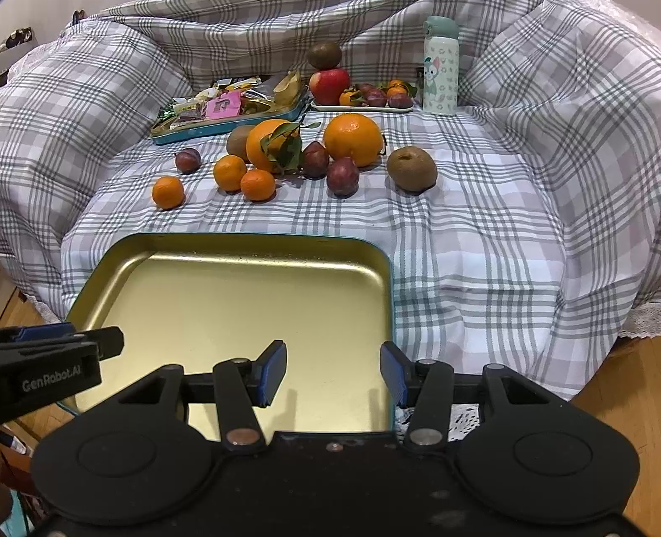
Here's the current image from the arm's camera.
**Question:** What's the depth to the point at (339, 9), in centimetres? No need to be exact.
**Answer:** 44 cm

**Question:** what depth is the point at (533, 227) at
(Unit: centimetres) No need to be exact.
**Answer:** 29 cm

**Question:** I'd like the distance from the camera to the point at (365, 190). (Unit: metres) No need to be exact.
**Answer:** 0.35 m

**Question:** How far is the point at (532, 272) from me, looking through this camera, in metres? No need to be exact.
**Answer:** 0.26 m

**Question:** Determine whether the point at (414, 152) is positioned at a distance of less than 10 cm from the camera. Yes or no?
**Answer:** no

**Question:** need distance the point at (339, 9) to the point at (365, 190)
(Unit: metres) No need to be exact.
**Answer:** 0.41 m

